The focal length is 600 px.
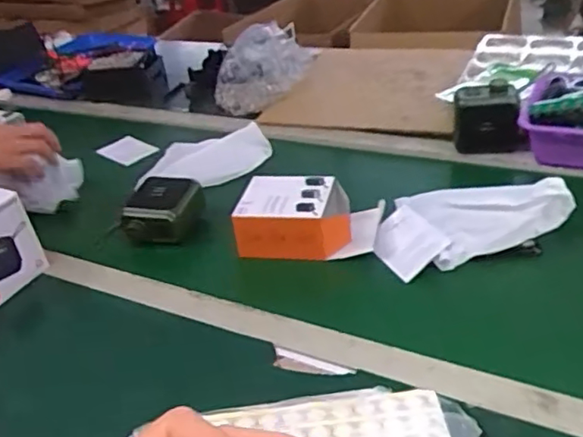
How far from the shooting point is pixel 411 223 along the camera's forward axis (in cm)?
73.1

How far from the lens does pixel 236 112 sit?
3.743 feet

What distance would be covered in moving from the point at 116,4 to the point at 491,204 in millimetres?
1734

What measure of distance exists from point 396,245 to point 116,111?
76.8 cm

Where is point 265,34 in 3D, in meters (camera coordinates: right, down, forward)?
(-0.051, -0.364, 1.189)

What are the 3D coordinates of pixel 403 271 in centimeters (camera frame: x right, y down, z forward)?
(12.8, 6.1, 68.2)

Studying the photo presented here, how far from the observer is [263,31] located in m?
1.189

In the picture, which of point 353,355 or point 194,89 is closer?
point 353,355

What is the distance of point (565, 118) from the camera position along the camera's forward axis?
0.798 m

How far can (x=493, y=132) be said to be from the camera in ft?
2.874

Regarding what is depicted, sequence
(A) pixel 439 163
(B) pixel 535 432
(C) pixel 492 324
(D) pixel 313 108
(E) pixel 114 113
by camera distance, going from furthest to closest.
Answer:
1. (E) pixel 114 113
2. (D) pixel 313 108
3. (A) pixel 439 163
4. (C) pixel 492 324
5. (B) pixel 535 432

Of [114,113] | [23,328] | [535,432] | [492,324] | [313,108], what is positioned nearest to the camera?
[535,432]

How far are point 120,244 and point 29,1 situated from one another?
5.281 feet

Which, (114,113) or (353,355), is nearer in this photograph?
(353,355)

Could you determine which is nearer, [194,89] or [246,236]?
[246,236]

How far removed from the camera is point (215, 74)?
4.104 feet

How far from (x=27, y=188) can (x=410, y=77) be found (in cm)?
71.9

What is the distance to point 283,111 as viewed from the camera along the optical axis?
1114 mm

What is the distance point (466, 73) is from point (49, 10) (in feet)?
5.023

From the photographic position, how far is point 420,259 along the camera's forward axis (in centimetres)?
67.8

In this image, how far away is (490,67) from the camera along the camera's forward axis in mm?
1095

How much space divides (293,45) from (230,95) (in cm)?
16.1

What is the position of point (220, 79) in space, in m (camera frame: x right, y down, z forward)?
(-0.144, -0.283, 1.222)
